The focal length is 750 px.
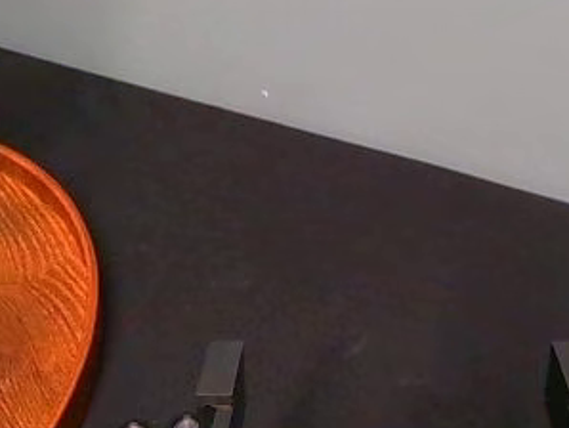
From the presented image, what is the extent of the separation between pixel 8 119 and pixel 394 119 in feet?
0.779

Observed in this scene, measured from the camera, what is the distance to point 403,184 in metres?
0.422

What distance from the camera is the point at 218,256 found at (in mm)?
374

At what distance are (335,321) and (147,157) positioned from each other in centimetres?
16.8

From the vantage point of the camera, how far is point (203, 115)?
19.11 inches

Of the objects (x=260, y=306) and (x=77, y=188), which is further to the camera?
(x=77, y=188)

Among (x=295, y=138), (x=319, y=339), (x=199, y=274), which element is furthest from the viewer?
(x=295, y=138)

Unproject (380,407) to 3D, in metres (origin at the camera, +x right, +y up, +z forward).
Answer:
(0.038, -0.075, 0.299)

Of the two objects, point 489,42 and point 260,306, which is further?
point 489,42

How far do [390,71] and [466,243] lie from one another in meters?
0.109

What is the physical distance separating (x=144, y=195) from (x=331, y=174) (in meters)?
0.103

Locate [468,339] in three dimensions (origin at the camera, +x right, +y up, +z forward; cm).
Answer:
(8.0, -5.4, 32.7)

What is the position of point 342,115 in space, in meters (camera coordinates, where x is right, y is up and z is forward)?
(0.035, 0.060, 0.451)

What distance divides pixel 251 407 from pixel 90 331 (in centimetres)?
7.2

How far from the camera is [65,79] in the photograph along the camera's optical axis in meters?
0.525

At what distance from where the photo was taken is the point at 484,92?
398mm

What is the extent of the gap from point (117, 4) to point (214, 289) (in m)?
0.227

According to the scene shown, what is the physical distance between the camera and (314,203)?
40.9 cm

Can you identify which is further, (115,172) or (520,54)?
(115,172)

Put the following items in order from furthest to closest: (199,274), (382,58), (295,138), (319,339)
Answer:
(295,138) → (382,58) → (199,274) → (319,339)

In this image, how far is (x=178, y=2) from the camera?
0.462m

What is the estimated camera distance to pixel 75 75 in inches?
20.80

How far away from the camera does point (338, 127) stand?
457mm
